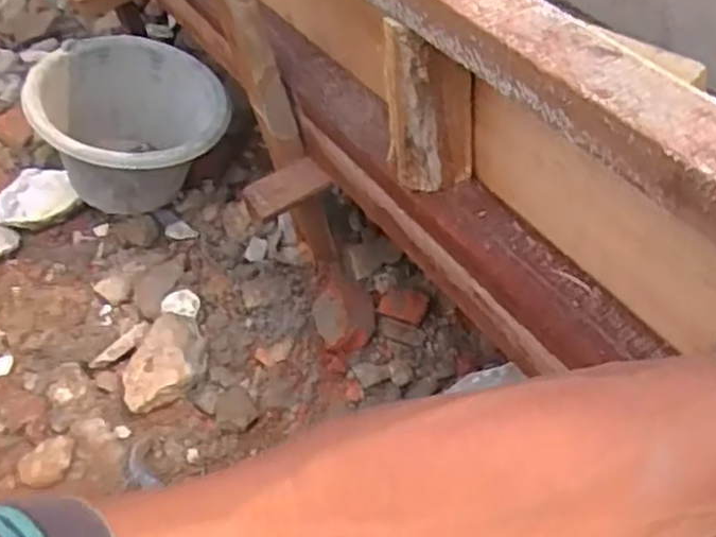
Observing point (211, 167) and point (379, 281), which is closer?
point (379, 281)

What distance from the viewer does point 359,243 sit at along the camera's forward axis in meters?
1.084

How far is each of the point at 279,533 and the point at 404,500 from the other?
3.8 centimetres

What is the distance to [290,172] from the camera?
91.4 centimetres

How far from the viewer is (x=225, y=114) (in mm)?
1079

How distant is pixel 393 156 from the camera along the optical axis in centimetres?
70.9

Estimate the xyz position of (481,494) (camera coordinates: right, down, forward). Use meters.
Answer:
(0.038, 0.069, 0.243)

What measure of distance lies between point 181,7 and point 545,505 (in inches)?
40.45

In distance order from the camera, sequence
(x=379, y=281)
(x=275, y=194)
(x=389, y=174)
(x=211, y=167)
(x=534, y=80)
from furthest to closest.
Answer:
1. (x=211, y=167)
2. (x=379, y=281)
3. (x=275, y=194)
4. (x=389, y=174)
5. (x=534, y=80)

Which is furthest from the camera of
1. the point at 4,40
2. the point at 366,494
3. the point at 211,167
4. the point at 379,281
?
the point at 4,40

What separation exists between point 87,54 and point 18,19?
526mm

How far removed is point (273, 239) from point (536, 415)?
33.88 inches

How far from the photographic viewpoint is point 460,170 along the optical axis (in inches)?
27.45

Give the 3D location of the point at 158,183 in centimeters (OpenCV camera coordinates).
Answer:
(-26.3, -11.3, 105.3)

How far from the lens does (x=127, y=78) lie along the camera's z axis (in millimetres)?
1133

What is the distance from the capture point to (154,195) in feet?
3.581

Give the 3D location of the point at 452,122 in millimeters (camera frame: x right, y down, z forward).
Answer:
(78, -121, 654)

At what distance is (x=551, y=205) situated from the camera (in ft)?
2.263

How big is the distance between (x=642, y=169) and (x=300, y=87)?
18.61 inches

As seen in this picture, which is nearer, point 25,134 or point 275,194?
point 275,194

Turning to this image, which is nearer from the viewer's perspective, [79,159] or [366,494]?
[366,494]

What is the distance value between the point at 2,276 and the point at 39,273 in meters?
0.055

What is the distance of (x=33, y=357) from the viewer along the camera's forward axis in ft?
3.348
